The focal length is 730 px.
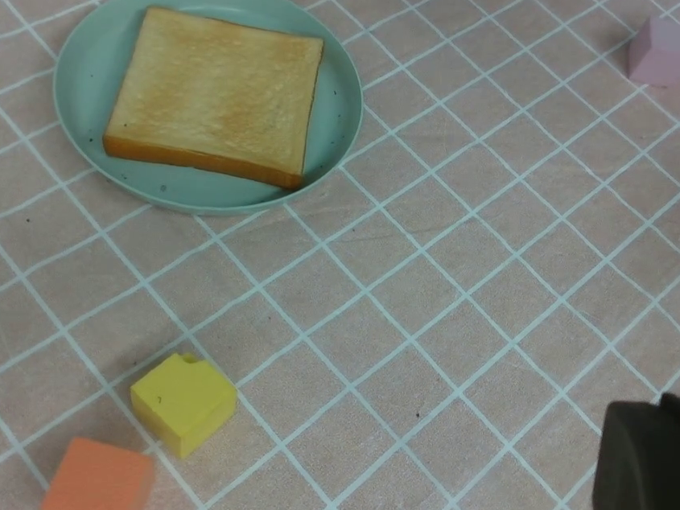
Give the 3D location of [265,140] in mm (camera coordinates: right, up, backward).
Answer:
(-46, 70, -451)

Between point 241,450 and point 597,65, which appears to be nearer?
point 241,450

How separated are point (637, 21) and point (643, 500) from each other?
2.083 feet

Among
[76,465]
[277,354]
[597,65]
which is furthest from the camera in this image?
[597,65]

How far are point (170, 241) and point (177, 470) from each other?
0.451 feet

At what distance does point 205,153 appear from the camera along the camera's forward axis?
17.37 inches

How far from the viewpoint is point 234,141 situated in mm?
447

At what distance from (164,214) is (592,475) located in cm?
29.1

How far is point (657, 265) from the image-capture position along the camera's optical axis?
1.599ft

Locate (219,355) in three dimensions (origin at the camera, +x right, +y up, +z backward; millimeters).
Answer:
(-66, -56, -403)

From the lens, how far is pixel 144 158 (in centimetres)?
45.3

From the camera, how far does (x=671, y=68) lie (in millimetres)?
582

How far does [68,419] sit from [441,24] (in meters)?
0.409

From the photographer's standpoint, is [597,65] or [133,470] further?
[597,65]

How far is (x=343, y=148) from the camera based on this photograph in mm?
472

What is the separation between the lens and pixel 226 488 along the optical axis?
364mm

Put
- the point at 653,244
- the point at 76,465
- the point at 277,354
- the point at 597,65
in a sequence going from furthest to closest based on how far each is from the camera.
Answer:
the point at 597,65, the point at 653,244, the point at 277,354, the point at 76,465

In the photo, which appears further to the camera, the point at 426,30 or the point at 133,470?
the point at 426,30

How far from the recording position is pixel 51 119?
1.546 feet

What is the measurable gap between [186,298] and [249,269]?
0.041 m

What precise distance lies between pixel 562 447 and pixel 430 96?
0.893 feet

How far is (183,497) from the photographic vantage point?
1.178 feet

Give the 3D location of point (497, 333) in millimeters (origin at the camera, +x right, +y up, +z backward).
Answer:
(96, -48, -438)
